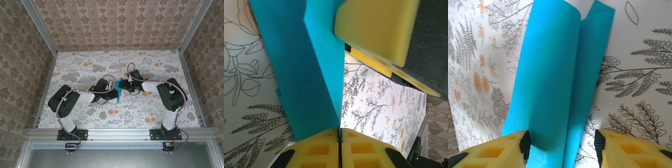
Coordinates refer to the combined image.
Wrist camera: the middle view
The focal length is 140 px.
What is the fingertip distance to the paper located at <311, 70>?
0.049 m

